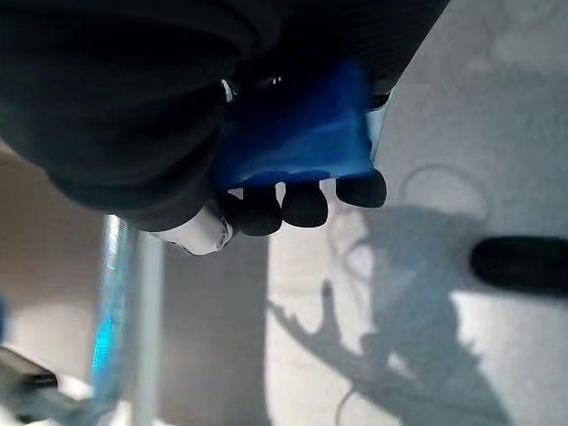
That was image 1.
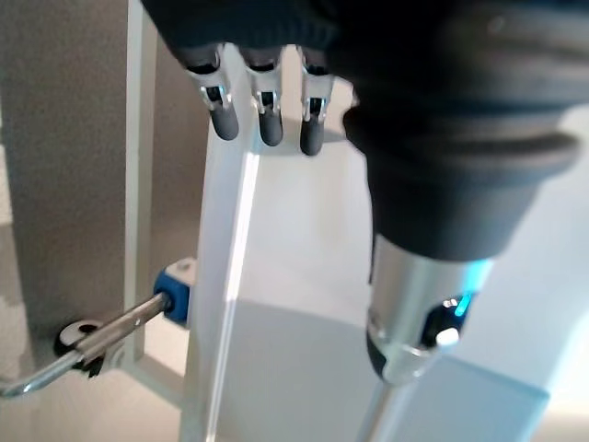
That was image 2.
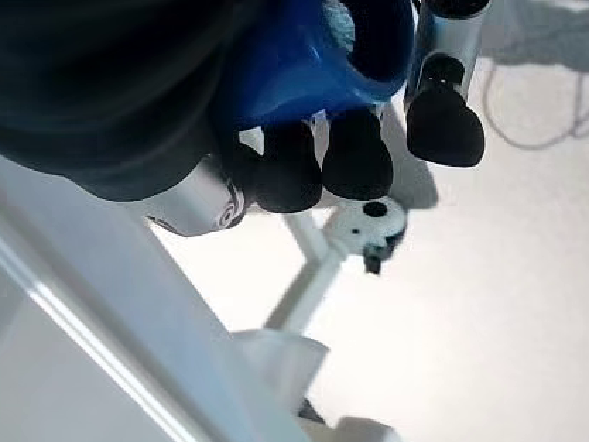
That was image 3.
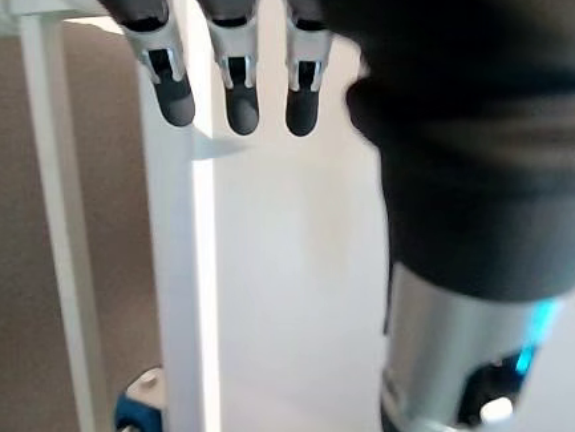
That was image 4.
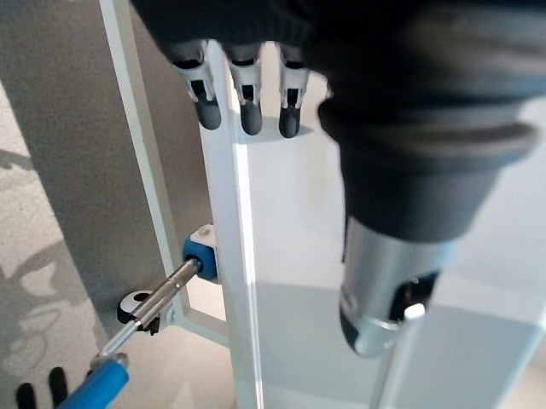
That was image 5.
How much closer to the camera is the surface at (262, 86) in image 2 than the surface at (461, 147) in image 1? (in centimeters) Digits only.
27.2
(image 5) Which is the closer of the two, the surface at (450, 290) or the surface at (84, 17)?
surface at (450, 290)
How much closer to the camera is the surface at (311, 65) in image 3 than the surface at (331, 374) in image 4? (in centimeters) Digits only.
12.6
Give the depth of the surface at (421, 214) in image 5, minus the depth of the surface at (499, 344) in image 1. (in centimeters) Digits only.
-33.2
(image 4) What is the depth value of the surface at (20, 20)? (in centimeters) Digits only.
39.5
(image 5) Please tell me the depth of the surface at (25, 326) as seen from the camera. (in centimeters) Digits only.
45.8
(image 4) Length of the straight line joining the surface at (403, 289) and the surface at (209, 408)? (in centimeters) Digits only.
21.2
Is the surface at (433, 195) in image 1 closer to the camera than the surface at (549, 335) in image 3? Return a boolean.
true
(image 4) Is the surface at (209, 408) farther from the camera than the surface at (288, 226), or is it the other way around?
surface at (209, 408)
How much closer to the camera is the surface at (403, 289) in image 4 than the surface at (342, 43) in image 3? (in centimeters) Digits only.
3.6
